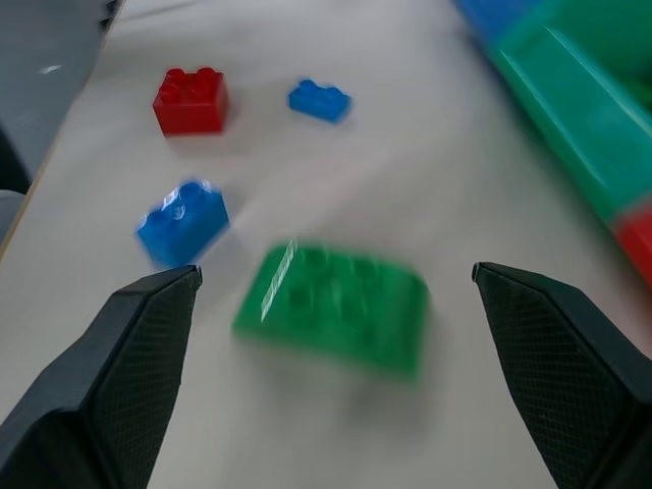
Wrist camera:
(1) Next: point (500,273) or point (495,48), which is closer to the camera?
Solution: point (500,273)
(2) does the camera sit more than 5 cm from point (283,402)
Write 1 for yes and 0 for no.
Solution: 1
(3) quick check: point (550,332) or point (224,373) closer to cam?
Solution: point (550,332)
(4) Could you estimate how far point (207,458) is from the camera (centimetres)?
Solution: 11.0
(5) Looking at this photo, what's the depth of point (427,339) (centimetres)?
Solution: 13.3
